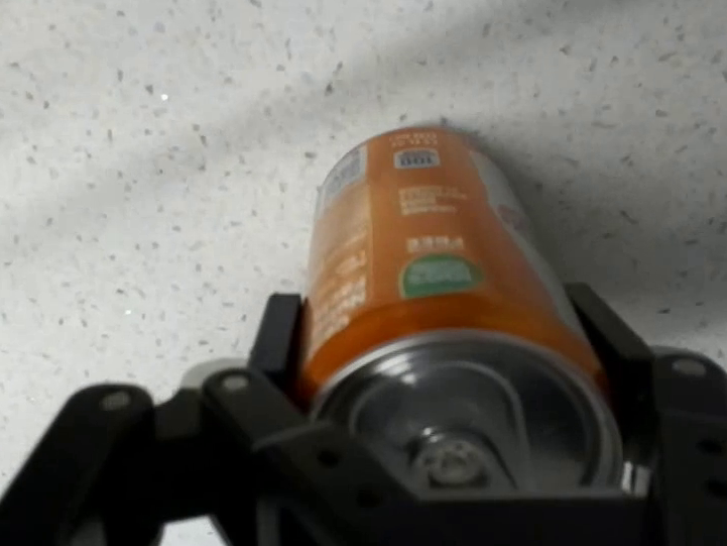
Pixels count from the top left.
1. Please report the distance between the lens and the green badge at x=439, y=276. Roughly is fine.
136 mm.
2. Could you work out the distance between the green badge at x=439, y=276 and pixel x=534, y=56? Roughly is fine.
91 mm.
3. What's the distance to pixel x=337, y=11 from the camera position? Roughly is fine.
194 mm.
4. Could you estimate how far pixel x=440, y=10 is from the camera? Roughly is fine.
194 mm.
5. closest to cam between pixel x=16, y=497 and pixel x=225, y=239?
Pixel x=16, y=497.
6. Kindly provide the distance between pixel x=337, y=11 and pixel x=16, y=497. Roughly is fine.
147 mm.
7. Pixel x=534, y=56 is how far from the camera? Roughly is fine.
200 mm.
